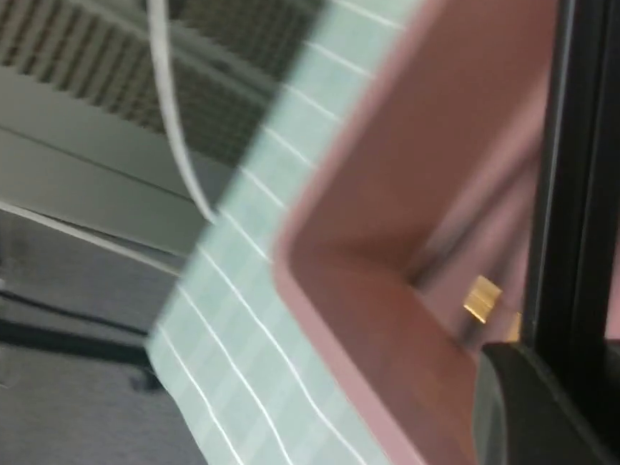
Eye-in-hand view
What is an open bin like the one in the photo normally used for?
It is normally used for holding or storing things.

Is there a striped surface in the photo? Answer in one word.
Yes

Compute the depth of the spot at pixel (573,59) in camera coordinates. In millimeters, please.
~105 mm

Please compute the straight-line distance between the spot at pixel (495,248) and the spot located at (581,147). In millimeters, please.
~266 mm

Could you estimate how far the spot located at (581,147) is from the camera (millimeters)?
~106 mm

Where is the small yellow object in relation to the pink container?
The small yellow object is in the pink container.

